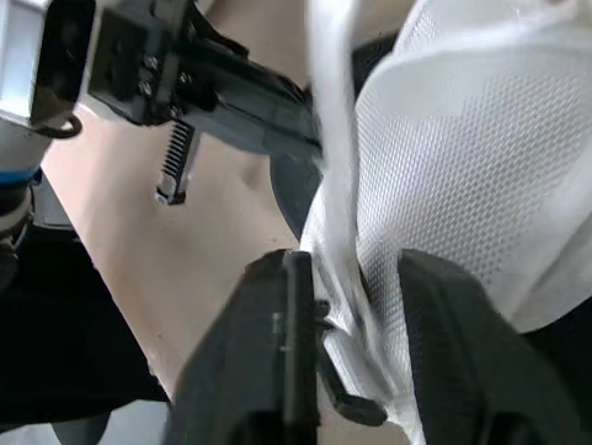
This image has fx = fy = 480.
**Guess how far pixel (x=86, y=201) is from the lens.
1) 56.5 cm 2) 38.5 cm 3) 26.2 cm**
2

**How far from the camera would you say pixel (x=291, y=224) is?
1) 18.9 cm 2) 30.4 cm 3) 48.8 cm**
1

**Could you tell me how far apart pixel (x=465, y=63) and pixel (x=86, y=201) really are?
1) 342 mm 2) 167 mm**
1

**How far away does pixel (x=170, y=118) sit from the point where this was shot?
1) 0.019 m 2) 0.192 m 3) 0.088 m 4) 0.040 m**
2

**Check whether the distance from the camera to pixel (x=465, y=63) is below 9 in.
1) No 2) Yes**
2

